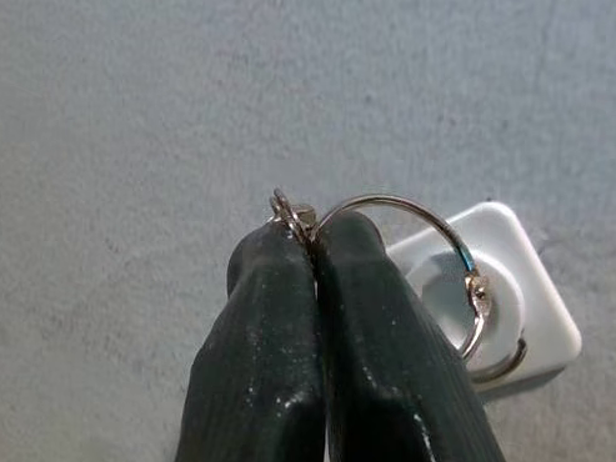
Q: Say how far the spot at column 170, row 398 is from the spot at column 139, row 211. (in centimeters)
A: 6.2 centimeters
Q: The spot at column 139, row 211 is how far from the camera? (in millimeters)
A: 164 millimeters
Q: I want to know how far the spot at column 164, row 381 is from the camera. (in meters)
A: 0.165 meters
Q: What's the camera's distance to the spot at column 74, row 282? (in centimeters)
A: 18.5 centimeters
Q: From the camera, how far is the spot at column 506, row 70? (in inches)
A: 4.0 inches
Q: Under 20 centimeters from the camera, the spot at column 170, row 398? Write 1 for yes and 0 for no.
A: 1
